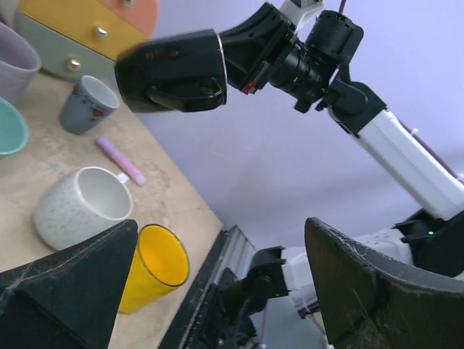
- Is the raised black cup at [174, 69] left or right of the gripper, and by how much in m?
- Left 0.053 m
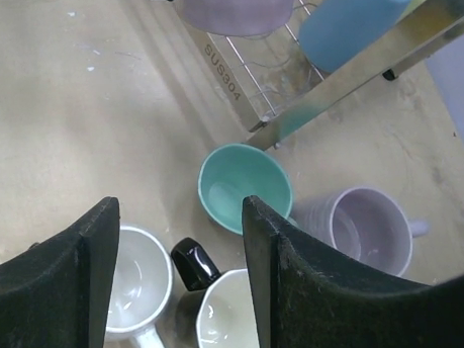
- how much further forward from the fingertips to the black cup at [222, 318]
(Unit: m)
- Approximately 0.042 m
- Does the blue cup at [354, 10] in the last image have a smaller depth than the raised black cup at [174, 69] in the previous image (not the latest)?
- No
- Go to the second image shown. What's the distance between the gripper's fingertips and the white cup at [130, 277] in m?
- Approximately 0.245 m
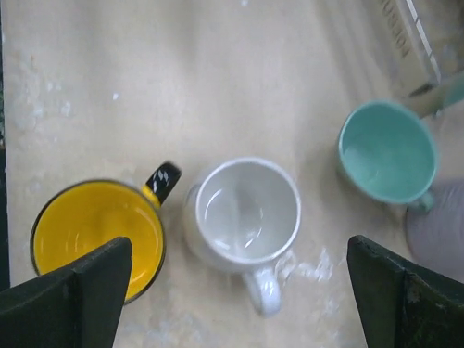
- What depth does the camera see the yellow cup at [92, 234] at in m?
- Approximately 0.298 m
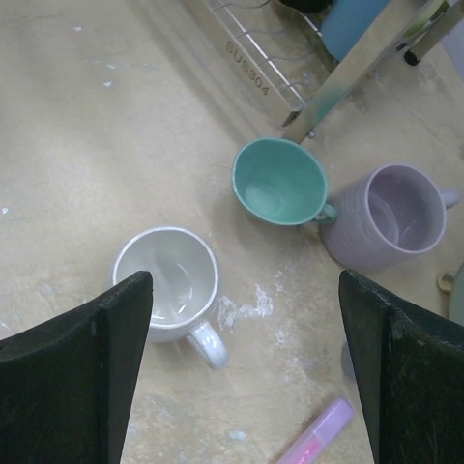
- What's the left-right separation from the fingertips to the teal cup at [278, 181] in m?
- Right 0.034 m
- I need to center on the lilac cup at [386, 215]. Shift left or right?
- Right
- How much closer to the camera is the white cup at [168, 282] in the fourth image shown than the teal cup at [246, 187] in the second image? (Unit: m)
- 0.060 m
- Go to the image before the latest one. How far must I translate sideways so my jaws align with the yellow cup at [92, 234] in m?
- Left 0.121 m
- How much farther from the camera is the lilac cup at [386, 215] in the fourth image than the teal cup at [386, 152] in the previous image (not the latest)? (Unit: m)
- 0.081 m
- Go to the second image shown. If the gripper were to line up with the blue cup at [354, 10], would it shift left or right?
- Right
